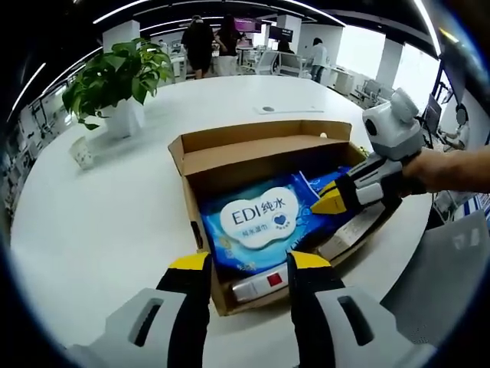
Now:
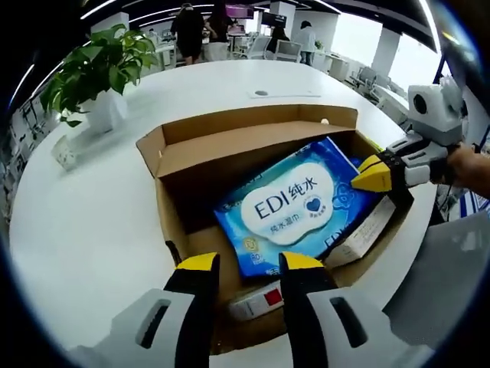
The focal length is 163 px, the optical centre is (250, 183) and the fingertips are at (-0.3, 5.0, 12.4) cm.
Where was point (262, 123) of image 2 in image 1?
[269, 137]
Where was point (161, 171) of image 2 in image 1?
[186, 171]
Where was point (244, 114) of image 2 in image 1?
[253, 128]
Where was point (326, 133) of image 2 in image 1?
[321, 144]
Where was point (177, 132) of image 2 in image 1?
[194, 142]
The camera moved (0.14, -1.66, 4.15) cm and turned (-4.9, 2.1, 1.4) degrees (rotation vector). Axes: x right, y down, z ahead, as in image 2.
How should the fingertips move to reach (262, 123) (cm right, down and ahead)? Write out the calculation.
Same point in image 1: (269, 137)
Lens distortion: small
Without the rotation = (269, 137) rotated by (4.9, -2.1, -1.4) degrees = (262, 121)
Parallax in y = 121 − 123 = -2 px, too small to triangulate
Estimated depth ≈ 31.6 cm
Right of the camera ≈ 2.6 cm
Down from the camera ≈ -12.1 cm
From the fingertips = (right, down, depth) − fingertips = (2.6, -12.1, 31.6) − (-0.3, 5.0, 12.4) = (2.9, -17.1, 19.2) cm
If I closed now, would that point be between the fingertips? no
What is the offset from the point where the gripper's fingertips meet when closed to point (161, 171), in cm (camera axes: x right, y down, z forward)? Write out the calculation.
Same point in image 1: (186, 171)
Lens distortion: too large to triangulate
Estimated depth ≈ 14.3 cm
Right of the camera ≈ -8.8 cm
Down from the camera ≈ -1.1 cm
From the fingertips = (right, down, depth) − fingertips = (-8.8, -1.1, 14.3) − (-0.3, 5.0, 12.4) = (-8.5, -6.1, 1.9) cm
If I closed now, would that point be between the fingertips? no
